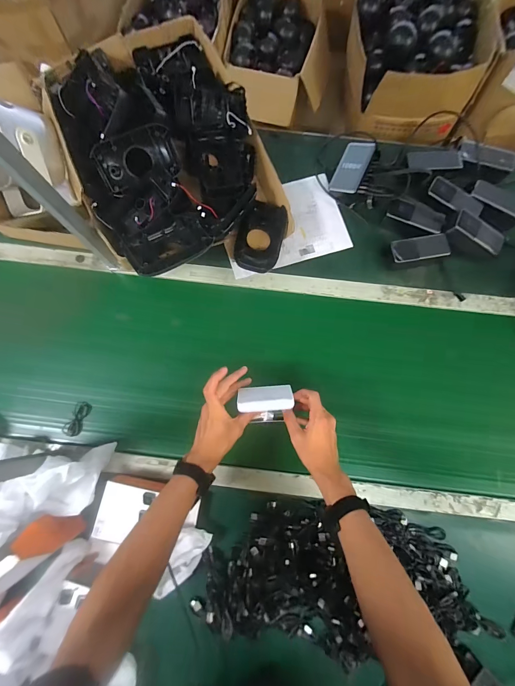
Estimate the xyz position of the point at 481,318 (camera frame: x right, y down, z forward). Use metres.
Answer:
(0.517, -0.057, 0.706)

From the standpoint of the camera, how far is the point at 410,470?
657 millimetres

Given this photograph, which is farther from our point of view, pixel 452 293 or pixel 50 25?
pixel 50 25

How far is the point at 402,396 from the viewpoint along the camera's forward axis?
0.70 metres

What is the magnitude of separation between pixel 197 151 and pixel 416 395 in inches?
28.02

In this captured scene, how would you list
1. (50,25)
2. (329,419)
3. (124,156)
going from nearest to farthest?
(329,419) → (124,156) → (50,25)

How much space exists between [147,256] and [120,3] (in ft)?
4.70

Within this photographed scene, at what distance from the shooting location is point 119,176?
621 millimetres

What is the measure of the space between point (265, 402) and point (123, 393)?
14.11 inches

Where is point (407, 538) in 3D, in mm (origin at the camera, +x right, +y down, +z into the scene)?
(289, 377, 592)

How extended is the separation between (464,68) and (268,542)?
1803 millimetres

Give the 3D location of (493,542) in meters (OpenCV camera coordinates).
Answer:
(0.467, 0.396, 0.607)

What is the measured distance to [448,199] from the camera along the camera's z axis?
71.2 cm

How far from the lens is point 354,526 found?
42.3cm

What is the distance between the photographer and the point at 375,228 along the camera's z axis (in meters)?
0.73

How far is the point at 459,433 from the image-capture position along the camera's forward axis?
66.5 centimetres

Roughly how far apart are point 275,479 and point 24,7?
1699mm

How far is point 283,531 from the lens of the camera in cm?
59.2

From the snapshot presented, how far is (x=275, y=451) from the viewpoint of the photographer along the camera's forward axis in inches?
24.35

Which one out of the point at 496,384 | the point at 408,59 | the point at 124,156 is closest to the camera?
the point at 124,156

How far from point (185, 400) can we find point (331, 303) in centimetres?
41.3

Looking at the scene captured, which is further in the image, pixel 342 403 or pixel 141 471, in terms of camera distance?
pixel 342 403

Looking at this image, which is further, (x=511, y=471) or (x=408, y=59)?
(x=408, y=59)
